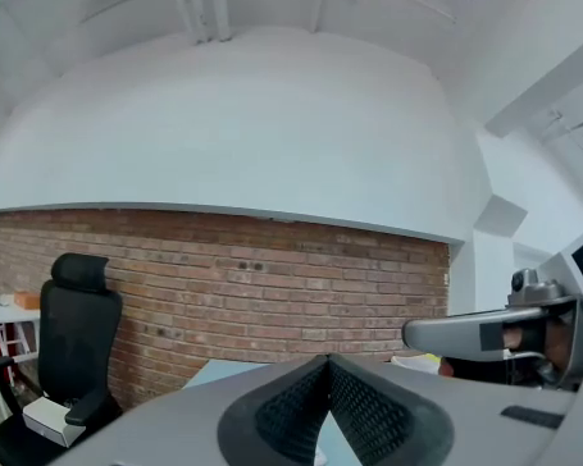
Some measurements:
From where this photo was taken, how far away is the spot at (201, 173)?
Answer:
33.7 inches
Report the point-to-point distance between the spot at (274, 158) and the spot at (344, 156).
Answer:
12.8 inches
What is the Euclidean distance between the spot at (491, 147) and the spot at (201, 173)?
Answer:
61.1 inches
